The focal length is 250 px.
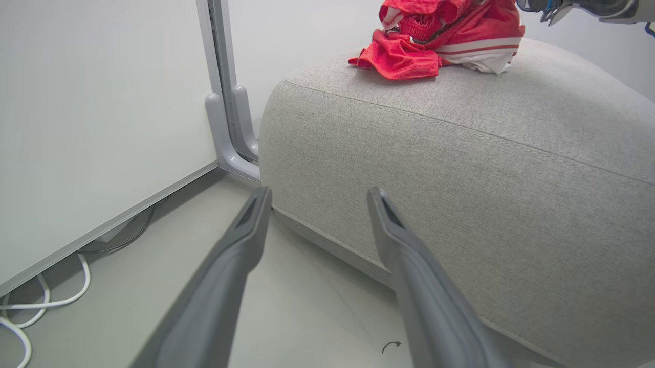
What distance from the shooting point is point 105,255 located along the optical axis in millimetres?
479

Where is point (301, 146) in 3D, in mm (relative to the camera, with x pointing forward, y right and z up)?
(345, -36, 40)

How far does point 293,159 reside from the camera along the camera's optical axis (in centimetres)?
36.5

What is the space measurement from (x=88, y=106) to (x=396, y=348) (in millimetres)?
604

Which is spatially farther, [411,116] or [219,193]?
[219,193]

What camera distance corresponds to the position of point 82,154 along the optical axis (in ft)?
1.252

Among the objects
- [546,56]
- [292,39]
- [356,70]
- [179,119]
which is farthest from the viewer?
[292,39]

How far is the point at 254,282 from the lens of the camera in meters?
0.458

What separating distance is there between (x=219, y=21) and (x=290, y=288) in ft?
1.805

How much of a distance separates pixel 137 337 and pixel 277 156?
0.354 m

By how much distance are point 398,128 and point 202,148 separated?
482mm

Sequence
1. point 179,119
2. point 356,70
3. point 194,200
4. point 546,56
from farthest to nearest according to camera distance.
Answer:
1. point 194,200
2. point 179,119
3. point 546,56
4. point 356,70

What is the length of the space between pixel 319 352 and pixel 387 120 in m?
0.351

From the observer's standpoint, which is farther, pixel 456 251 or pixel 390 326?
pixel 390 326

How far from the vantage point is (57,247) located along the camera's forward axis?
38.8cm

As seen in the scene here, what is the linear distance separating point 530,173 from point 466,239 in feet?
0.296

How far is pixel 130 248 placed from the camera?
19.59 inches

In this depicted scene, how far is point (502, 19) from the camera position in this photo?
284 mm

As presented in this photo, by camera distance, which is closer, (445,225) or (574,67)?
(445,225)

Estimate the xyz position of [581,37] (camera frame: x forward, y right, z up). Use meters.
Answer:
(0.779, 0.839, 0.460)

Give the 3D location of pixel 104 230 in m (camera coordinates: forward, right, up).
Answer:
(0.448, -0.415, -0.102)

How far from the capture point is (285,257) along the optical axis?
0.505 meters

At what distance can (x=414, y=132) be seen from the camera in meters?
0.265
